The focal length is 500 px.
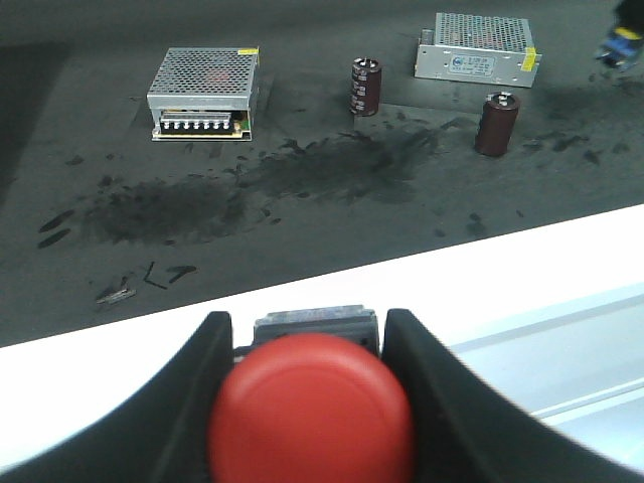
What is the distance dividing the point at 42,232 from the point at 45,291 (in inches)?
2.49

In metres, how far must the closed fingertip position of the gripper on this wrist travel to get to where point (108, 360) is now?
0.209

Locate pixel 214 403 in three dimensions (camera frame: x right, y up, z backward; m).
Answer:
(-0.018, -0.034, -0.092)

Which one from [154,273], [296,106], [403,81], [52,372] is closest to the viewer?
[52,372]

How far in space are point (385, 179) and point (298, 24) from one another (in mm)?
363

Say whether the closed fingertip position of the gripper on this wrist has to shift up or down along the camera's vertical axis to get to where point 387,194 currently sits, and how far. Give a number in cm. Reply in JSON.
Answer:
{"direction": "up", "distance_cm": 5.1}

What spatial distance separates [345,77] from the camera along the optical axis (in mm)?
581

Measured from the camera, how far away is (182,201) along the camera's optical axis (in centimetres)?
41.9

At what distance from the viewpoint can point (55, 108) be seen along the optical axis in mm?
533

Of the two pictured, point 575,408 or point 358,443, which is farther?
point 575,408

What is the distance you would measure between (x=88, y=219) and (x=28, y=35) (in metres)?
0.420

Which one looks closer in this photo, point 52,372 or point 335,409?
point 335,409

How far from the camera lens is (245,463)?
0.279 ft

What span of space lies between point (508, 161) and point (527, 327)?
7.22 inches

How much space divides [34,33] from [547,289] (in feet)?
2.297

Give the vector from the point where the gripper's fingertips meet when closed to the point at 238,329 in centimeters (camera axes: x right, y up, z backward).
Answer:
(-4.3, -3.5, -17.4)

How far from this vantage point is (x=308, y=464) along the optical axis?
0.083 meters

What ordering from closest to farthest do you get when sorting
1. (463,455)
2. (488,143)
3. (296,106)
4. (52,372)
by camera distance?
(463,455)
(52,372)
(488,143)
(296,106)

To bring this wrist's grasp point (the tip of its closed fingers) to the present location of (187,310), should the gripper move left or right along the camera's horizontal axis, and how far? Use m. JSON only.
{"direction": "left", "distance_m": 0.077}

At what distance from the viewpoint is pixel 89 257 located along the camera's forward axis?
1.223 feet

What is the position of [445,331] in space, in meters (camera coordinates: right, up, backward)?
(0.081, -0.068, -0.301)

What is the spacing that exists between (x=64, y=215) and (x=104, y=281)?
0.286 ft

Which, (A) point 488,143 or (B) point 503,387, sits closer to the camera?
(B) point 503,387

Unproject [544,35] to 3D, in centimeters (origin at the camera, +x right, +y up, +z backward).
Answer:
(30.9, 24.3, -66.4)

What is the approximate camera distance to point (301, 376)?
88 mm

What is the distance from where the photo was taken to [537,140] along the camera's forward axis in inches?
19.06

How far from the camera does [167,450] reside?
2.57 inches
